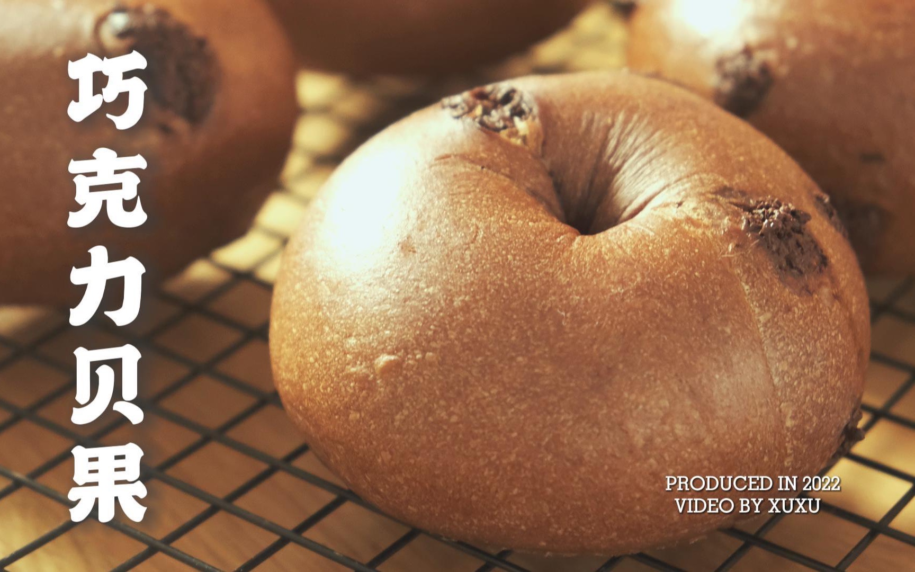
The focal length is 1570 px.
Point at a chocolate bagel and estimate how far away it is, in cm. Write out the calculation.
Position in the image: (567, 316)
Edge pixels: (275, 329), (864, 297)
Apparent size = √((864 - 275)² + (329 - 297)²) = 590 px
True size ≈ 9.7 cm
Distance = focal length · true size / apparent size = 1570 · 9.7 / 590 = 25.8 cm
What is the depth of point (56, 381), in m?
0.327
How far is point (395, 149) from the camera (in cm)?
27.8
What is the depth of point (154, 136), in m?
0.315
